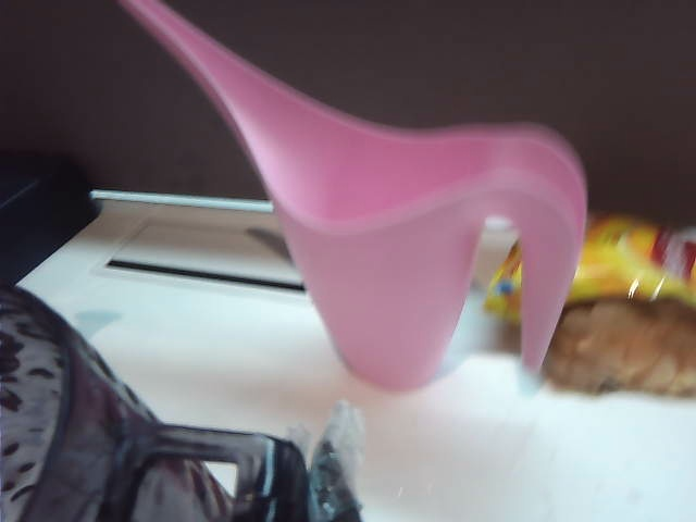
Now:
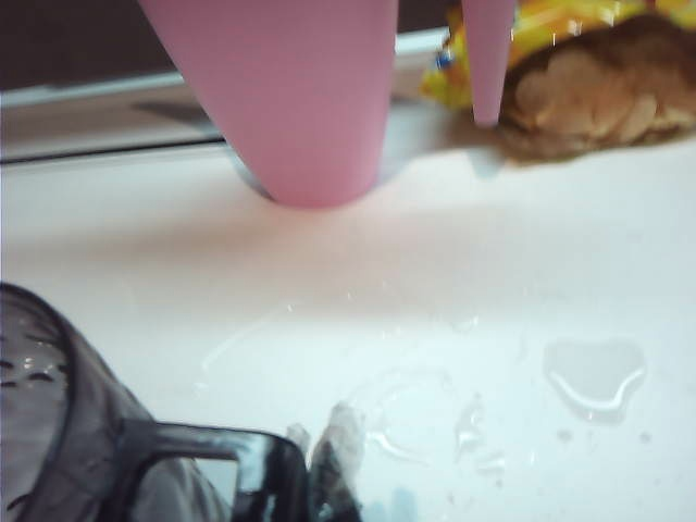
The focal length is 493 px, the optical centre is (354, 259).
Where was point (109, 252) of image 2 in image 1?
[219, 388]
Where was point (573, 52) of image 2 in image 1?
[615, 304]
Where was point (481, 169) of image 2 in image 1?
[523, 383]
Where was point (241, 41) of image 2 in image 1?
[354, 298]
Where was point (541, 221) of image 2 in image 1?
[564, 451]
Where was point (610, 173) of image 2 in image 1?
[630, 415]
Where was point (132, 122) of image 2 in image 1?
[245, 249]
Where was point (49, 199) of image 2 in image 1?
[176, 318]
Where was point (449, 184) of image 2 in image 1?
[495, 389]
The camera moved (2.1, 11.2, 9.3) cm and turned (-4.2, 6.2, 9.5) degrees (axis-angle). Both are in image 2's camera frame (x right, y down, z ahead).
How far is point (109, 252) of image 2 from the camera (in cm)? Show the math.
Match in image 1: (219, 388)
Lens distortion: small
With the camera's turn undone = (219, 388) rotated by (4.2, -6.2, -9.5) degrees = (184, 379)
Disparity in y = 379 - 252 = 127 px
Pixels from centre = 379 - 259 = 120 px
Depth = (focal length * move down - pixels from centre * move ahead) / disparity = (493 * 11.2 - 120 * 9.3) / 127 = (5521.6 - 1116) / 127 = 4405.6 / 127 = 34.7 cm
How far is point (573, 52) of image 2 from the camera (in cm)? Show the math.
Match in image 1: (615, 304)
Lens distortion: small
With the camera's turn undone = (615, 304) rotated by (4.2, -6.2, -9.5) degrees = (551, 229)
Disparity in y = 229 - 52 = 177 px
Pixels from centre = 229 - 259 = -30 px
Depth = (focal length * move down - pixels from centre * move ahead) / disparity = (493 * 11.2 - (-30) * 9.3) / 177 = (5521.6 - (-279)) / 177 = 5800.6 / 177 = 32.8 cm
